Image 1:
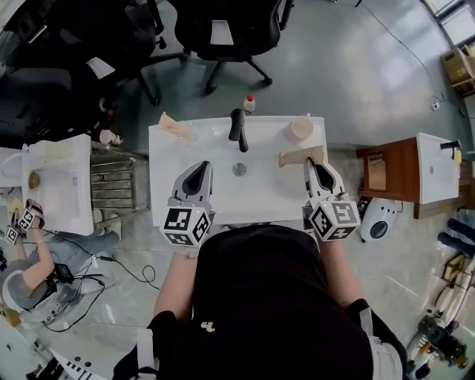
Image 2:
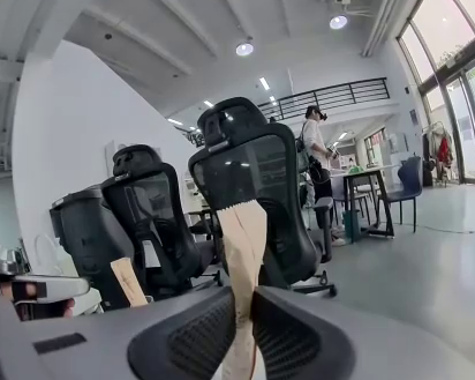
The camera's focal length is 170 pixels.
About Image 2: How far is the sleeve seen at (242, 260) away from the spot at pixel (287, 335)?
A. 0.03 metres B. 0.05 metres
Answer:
B
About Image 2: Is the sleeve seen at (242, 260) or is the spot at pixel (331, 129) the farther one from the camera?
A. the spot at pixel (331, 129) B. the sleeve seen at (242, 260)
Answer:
A
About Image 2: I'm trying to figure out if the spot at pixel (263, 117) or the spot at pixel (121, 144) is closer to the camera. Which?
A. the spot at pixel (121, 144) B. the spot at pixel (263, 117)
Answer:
B
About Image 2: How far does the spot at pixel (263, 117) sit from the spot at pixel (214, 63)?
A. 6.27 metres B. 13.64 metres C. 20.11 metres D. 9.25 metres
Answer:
A
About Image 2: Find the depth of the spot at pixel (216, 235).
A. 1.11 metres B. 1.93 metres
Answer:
A
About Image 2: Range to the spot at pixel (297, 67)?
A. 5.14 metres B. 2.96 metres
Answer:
A
